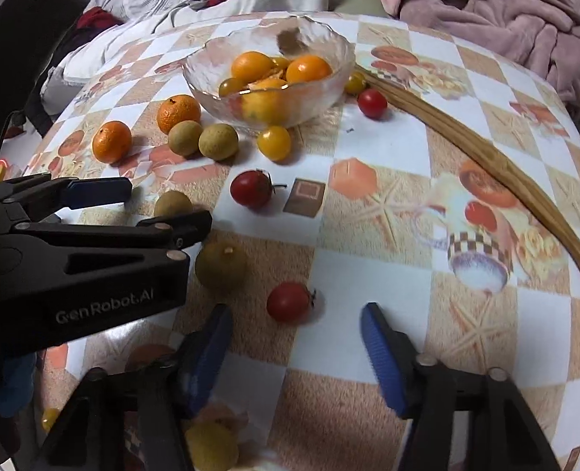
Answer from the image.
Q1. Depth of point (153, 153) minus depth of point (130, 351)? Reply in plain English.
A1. Point (153, 153) sits 6.5 centimetres further back.

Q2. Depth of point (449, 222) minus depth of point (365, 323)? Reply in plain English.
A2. Point (449, 222) sits 2.8 centimetres further back.

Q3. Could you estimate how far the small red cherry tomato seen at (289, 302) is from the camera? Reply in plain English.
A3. 11.3 centimetres.

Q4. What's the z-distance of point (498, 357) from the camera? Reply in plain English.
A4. I'd estimate 10.1 centimetres.

